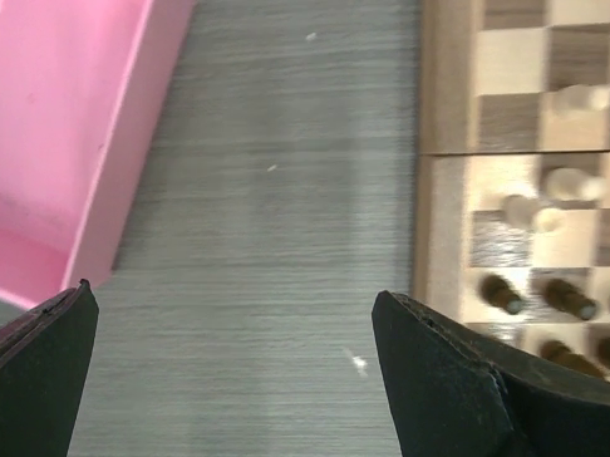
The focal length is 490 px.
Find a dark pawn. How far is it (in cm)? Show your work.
Pixel: (561, 294)
Edges: (545, 287), (596, 313)
Apparent size = √((596 - 545)² + (313 - 287)²) = 57 px
Actual size ≈ 2.8 cm
Depth = focal length × actual size / apparent size = 490 × 2.8 / 57 = 24.1 cm
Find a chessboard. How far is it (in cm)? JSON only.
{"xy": [536, 19], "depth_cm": 22.8}
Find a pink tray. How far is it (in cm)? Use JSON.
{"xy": [11, 59], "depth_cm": 27.6}
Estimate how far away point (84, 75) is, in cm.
27.4
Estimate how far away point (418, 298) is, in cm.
26.9
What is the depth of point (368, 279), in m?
0.283
